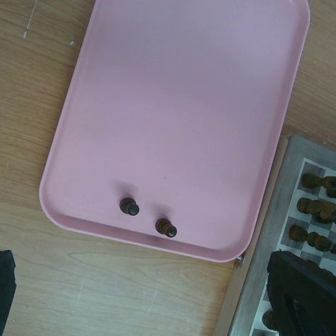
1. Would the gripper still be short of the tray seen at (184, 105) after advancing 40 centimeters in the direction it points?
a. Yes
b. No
b
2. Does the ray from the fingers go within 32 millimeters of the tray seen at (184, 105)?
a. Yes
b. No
b
